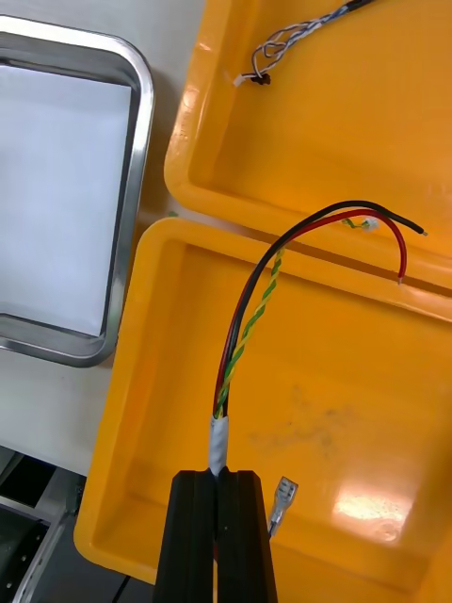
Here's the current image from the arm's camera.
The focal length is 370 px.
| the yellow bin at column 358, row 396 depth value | 0.32 m |
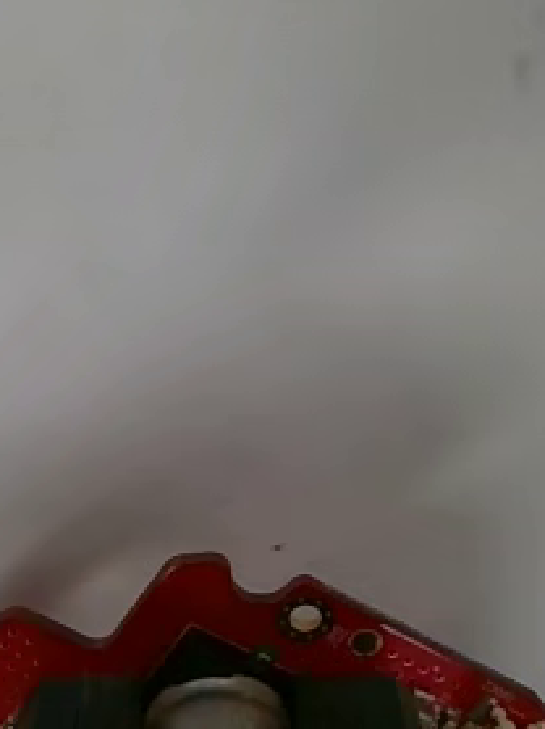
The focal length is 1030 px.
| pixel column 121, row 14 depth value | 0.11 m |
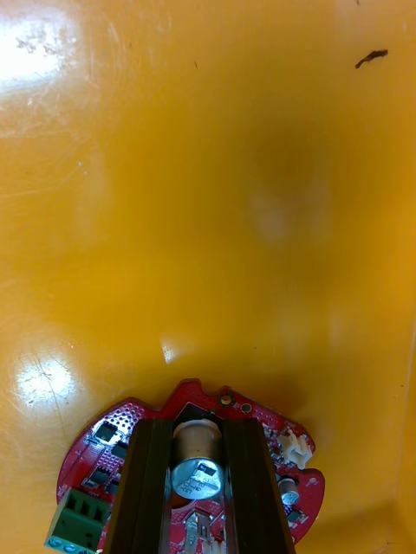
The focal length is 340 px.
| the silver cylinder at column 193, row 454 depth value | 0.09 m |
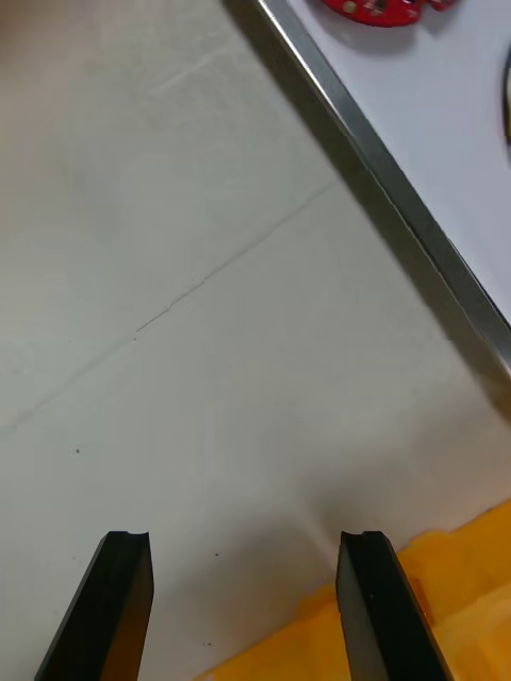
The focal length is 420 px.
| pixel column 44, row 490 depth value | 0.26 m |
